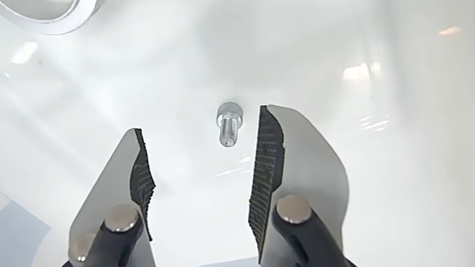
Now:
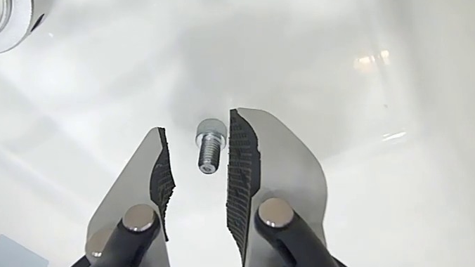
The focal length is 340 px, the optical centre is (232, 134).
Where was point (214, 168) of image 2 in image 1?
[233, 143]
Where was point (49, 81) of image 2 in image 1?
[91, 62]
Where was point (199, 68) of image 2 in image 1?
[221, 57]
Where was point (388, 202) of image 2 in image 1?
[371, 184]
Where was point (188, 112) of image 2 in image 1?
[207, 95]
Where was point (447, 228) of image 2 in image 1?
[420, 210]
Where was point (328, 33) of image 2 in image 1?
[328, 34]
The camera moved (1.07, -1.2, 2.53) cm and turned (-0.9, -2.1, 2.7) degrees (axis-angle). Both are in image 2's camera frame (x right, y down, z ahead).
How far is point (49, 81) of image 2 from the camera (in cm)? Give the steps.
Match in image 1: (91, 62)
Lens distortion: small
Corrected for the turn = (91, 62) rotated by (0.9, 2.1, -2.7) degrees = (102, 64)
Parallax in x = 102 - 49 = 53 px
Pixels from centre = 102 - 232 = -130 px
Depth = (focal length * move right - pixels from centre * move ahead) / parallax = (340 * 1.07 - (-130) * 2.53) / 53 = (363.8 - (-328.9)) / 53 = 692.7 / 53 = 13.1 cm
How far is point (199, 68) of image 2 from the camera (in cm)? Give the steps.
Match in image 1: (221, 57)
Lens distortion: small
Corrected for the turn = (221, 57) rotated by (0.9, 2.1, -2.7) degrees = (230, 52)
Parallax in x = 230 - 199 = 31 px
Pixels from centre = 230 - 232 = -2 px
Depth = (focal length * move right - pixels from centre * move ahead) / parallax = (340 * 1.07 - (-2) * 2.53) / 31 = (363.8 - (-5.06)) / 31 = 368.86 / 31 = 11.9 cm
